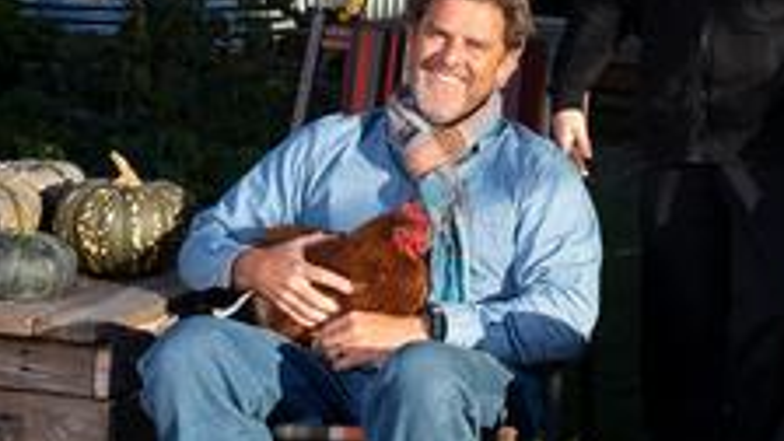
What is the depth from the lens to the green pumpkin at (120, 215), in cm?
388.0
